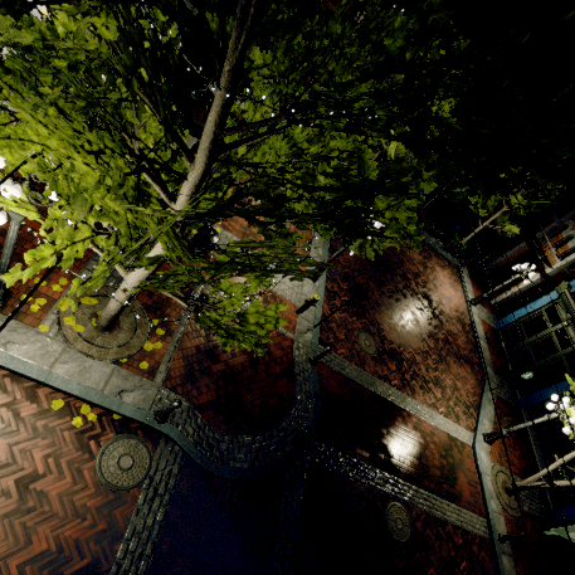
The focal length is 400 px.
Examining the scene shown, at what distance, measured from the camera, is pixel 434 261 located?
22363 mm

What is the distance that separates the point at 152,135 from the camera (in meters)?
5.97

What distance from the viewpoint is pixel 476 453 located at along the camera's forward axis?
14427 millimetres

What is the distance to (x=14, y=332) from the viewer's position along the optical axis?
775 cm

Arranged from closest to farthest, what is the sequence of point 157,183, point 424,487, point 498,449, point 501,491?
point 157,183 → point 424,487 → point 501,491 → point 498,449

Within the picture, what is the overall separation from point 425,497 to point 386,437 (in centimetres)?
208

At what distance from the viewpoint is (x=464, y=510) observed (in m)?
12.6

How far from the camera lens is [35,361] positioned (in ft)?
25.2

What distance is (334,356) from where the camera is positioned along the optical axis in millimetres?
12898

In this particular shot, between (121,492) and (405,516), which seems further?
(405,516)

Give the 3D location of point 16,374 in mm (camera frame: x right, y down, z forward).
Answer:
(-4887, 1585, 7484)

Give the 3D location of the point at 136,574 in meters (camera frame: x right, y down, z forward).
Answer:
(-2.56, 4.90, 6.85)

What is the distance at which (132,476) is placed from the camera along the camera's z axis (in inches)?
301

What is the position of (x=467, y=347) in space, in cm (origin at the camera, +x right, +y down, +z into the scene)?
(871, 292, 1897)

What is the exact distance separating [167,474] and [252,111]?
688 centimetres

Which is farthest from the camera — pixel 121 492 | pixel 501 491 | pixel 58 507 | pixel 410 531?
pixel 501 491

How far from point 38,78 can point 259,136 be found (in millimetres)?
2370

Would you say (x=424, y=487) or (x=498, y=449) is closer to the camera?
(x=424, y=487)

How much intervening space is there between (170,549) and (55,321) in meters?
4.91

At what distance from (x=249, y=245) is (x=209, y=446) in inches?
206

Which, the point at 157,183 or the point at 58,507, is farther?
the point at 58,507

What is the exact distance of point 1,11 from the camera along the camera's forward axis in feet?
12.4

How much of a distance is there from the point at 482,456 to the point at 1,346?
15259 mm
